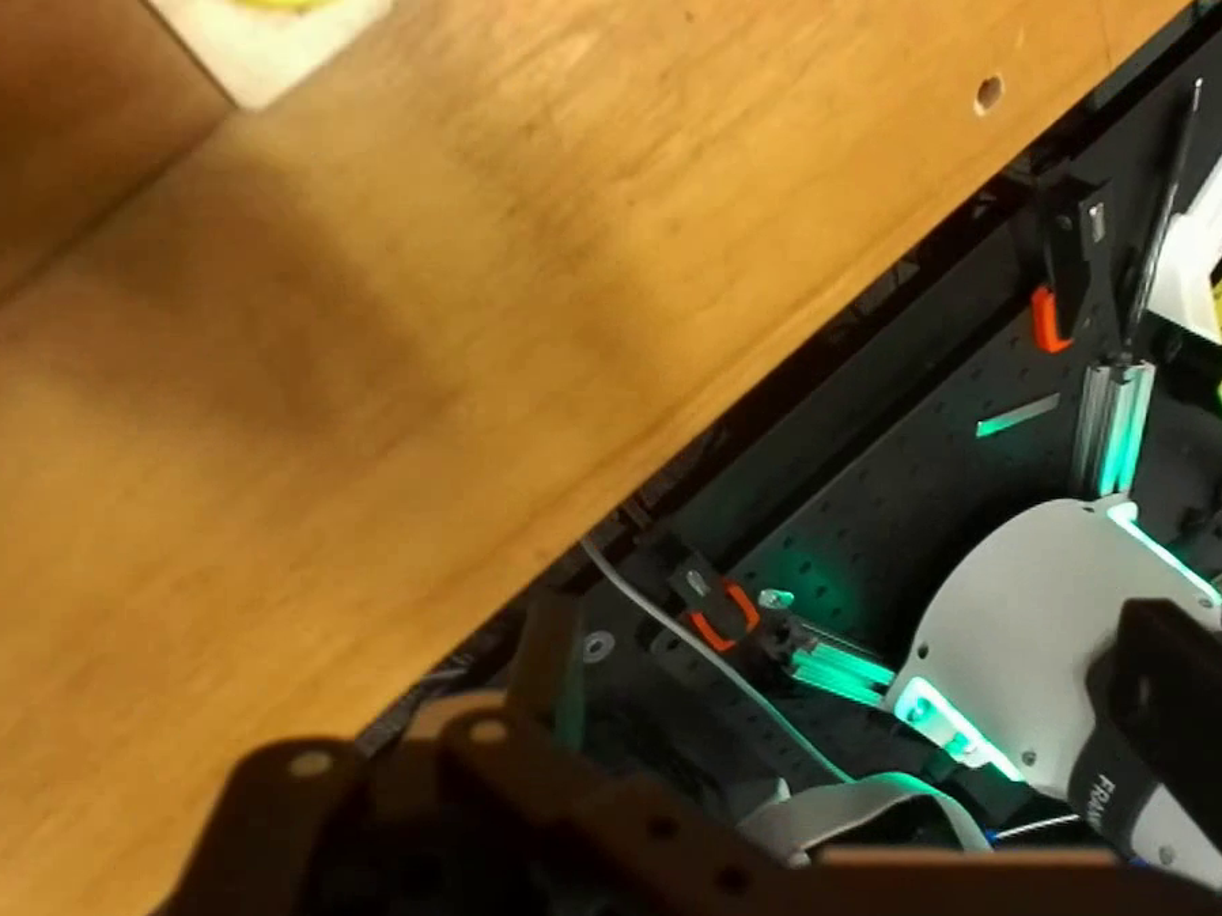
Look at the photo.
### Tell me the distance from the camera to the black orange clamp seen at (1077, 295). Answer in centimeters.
46.5cm

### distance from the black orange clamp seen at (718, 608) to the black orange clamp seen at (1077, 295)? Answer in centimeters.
22.2cm

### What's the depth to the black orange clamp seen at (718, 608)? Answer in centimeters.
44.3cm

